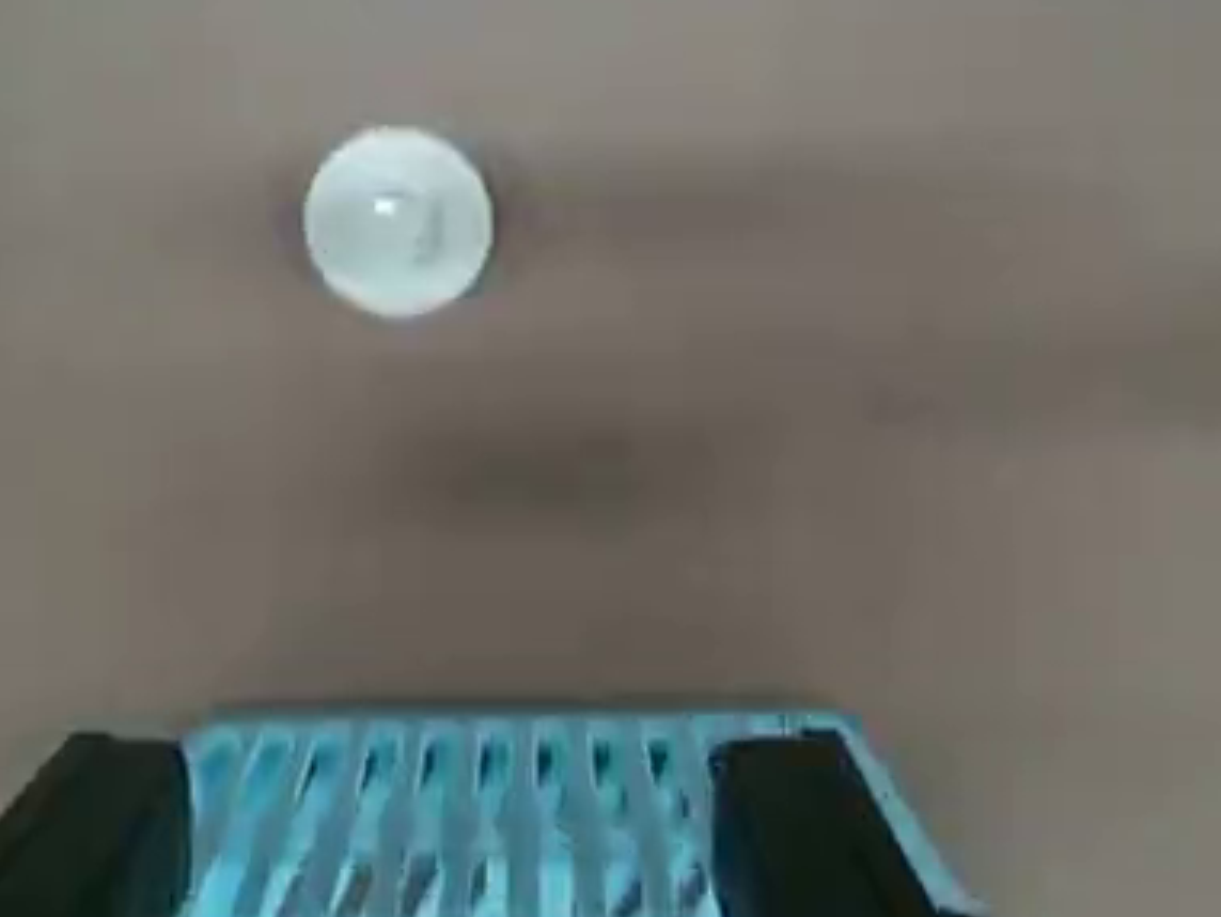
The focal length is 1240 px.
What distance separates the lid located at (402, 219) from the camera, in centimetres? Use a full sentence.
Seen from the camera, the lid located at (402, 219) lies at a depth of 39.7 cm.
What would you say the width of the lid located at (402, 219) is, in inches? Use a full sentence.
From the image, the width of the lid located at (402, 219) is estimated at 2.4 in.
